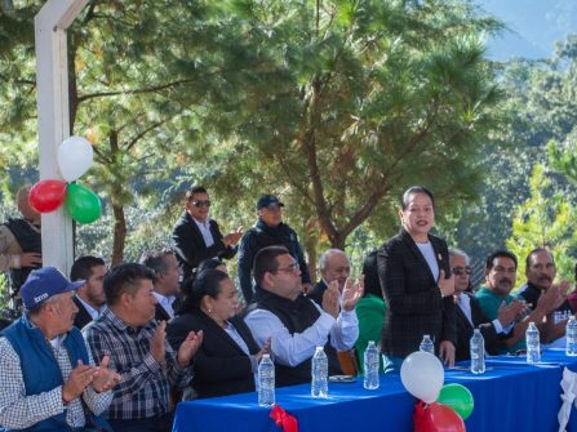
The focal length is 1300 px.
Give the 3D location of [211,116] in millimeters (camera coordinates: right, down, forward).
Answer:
(-628, -808, 10616)

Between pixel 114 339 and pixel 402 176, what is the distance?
769 centimetres

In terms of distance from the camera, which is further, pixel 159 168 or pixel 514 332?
pixel 159 168

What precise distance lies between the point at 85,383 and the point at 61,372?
0.95 ft

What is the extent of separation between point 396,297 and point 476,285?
1397cm

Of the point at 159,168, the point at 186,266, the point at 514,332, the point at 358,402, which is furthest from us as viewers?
the point at 159,168

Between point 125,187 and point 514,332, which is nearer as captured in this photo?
point 514,332

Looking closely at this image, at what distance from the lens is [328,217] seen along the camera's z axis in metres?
12.7

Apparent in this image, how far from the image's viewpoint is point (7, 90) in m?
9.78

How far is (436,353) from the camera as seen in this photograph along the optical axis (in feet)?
21.2

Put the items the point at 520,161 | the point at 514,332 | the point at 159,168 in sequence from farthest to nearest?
the point at 520,161 → the point at 159,168 → the point at 514,332

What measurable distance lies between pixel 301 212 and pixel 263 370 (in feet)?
27.2

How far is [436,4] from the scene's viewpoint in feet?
51.4

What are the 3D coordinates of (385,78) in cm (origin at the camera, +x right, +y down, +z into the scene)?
(93, -133, 1249)

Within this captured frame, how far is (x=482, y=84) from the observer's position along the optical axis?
12290 millimetres

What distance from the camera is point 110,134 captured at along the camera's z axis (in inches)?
423

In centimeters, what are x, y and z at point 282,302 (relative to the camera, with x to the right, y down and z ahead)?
(-3, 39, 580)

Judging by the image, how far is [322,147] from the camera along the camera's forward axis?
12764 mm

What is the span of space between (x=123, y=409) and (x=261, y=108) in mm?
6494

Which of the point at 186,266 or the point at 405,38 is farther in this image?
the point at 405,38

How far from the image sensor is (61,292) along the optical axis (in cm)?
481

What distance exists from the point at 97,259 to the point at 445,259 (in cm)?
175

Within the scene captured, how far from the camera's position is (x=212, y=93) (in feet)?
32.5
